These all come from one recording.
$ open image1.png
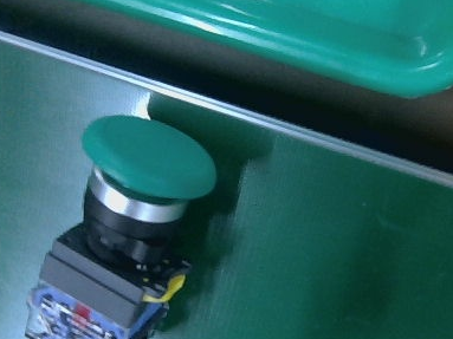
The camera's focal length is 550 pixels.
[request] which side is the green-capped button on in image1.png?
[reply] left
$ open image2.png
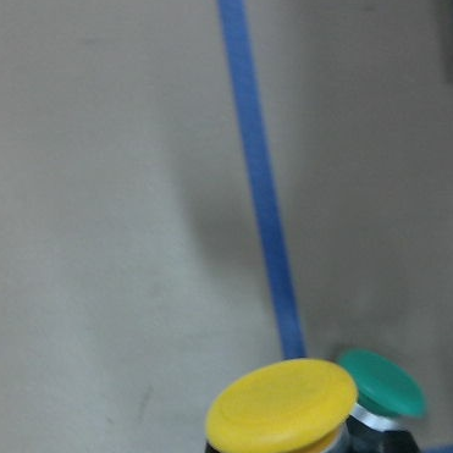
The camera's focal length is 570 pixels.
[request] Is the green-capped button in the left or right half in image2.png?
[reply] right
